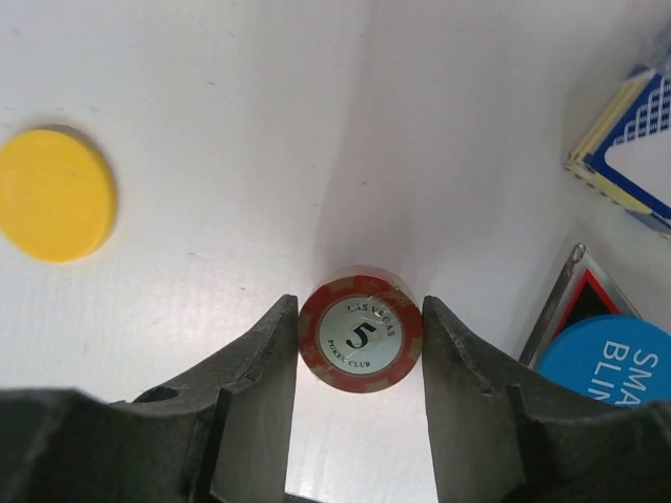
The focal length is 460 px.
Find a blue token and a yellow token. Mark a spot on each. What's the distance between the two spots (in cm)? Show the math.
Blue token: at (613, 358), depth ≈ 14.9 cm
Yellow token: at (53, 186), depth ≈ 16.9 cm
Gap in the image plane ≈ 20.8 cm
Depth gap = 16.9 - 14.9 = 2.0 cm
Distance = √(gap in the image plane² + depth gap²) = √(20.8² + 2.0²) = 20.9 cm
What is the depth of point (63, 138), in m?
0.165
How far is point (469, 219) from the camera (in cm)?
16.1
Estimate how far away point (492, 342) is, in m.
0.168
